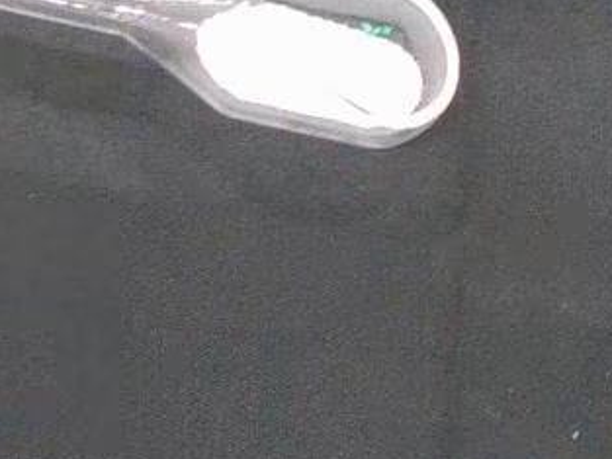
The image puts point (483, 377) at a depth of 25.2 cm.
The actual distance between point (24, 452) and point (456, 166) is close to 11.0 cm.
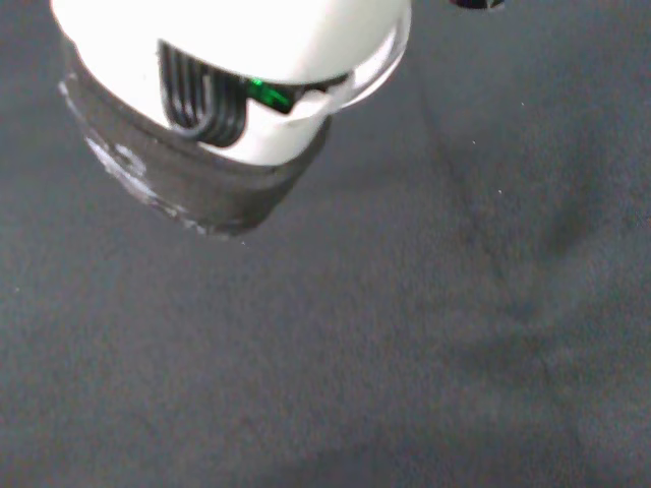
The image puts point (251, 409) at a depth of 20.3 cm.
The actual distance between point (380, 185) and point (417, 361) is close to 8.6 cm.
